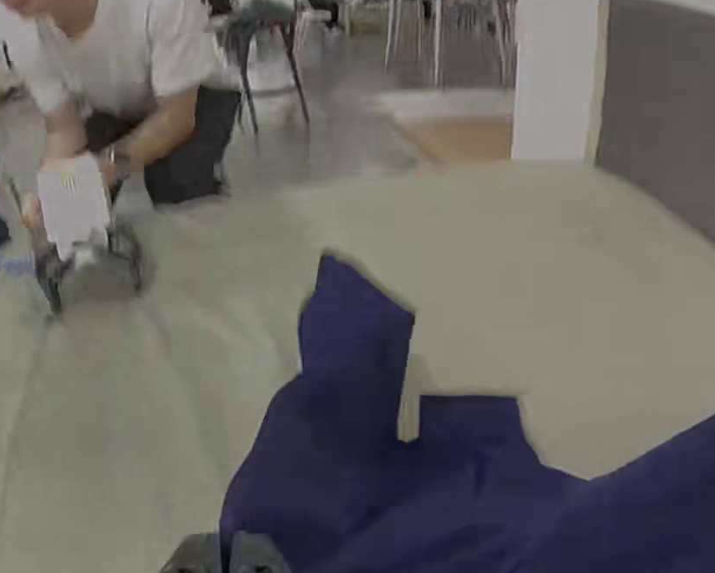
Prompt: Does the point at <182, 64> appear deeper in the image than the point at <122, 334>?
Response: yep

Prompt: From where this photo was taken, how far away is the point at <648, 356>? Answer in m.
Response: The point at <648, 356> appears at a camera distance of 0.546 m.

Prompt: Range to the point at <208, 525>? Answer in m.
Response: The camera sees the point at <208, 525> at a depth of 0.363 m.

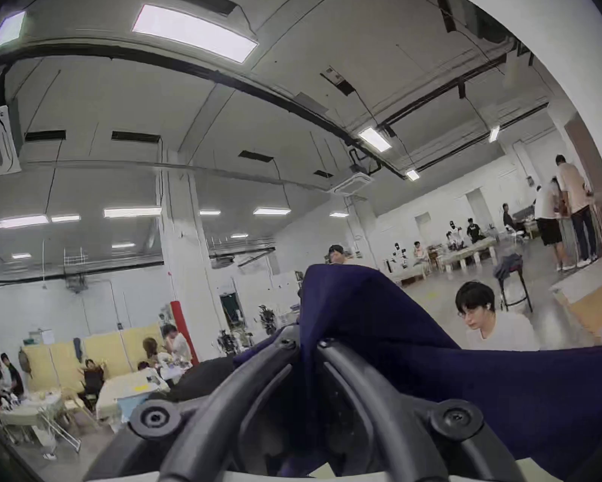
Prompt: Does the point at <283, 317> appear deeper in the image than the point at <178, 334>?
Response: yep

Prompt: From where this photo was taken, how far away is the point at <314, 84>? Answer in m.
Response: The point at <314, 84> appears at a camera distance of 4.074 m.

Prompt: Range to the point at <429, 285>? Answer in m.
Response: The camera sees the point at <429, 285> at a depth of 5.468 m.

